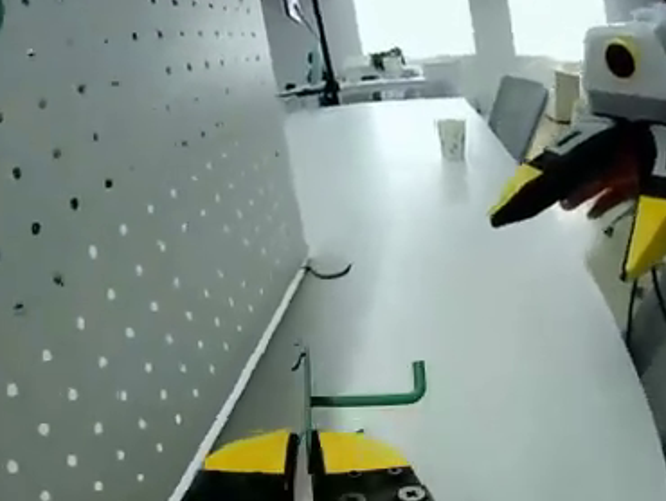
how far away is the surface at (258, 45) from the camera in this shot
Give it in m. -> The camera is 0.344 metres from the surface at (258, 45).
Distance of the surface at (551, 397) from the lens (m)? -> I'd estimate 0.252 metres.
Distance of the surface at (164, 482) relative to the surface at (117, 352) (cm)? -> Close to 10.3 centimetres.
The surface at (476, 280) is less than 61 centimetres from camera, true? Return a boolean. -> True
